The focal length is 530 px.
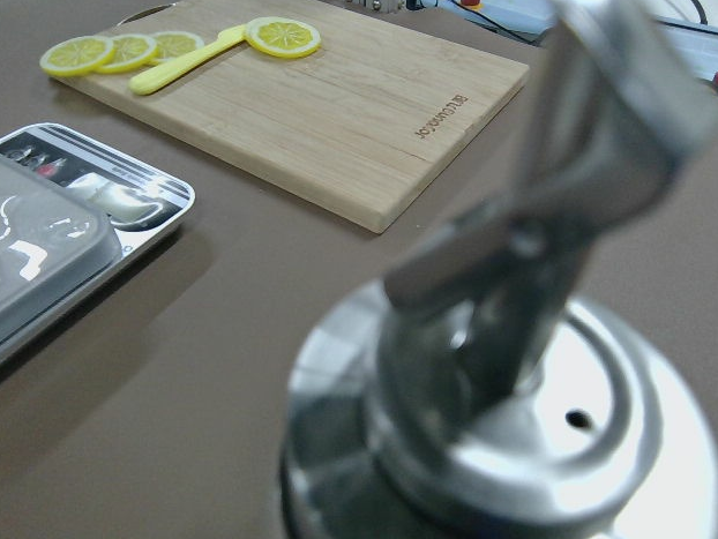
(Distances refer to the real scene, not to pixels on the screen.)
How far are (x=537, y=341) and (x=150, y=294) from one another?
22.6cm

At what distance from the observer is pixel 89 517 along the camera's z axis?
209mm

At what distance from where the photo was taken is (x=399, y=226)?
33.2 cm

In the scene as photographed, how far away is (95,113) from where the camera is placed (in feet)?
1.33

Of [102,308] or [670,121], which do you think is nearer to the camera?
[670,121]

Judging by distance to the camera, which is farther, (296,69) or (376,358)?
(296,69)

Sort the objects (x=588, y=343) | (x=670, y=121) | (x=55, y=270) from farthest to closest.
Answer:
1. (x=55, y=270)
2. (x=588, y=343)
3. (x=670, y=121)

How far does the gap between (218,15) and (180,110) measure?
168mm

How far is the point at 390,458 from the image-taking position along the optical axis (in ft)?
0.42

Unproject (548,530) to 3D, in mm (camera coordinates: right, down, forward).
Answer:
(40, 55, 111)

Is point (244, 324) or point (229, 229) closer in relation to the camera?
point (244, 324)

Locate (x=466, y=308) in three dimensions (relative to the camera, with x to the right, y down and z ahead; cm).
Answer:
(2.7, 1.0, 13.3)

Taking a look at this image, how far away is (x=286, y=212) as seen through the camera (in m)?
0.34

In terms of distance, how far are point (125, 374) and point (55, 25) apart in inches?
16.56

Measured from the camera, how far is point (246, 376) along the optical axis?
0.836 feet

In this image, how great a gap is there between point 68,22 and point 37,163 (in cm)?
27.0

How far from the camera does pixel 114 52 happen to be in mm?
422

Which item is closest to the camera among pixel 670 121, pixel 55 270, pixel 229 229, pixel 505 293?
pixel 670 121

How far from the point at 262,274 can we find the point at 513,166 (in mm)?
198

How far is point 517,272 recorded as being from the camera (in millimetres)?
108

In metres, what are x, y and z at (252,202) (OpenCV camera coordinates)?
(-0.068, -0.043, 0.342)

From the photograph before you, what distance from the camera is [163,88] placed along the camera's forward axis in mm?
402

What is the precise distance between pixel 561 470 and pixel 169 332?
0.21 metres
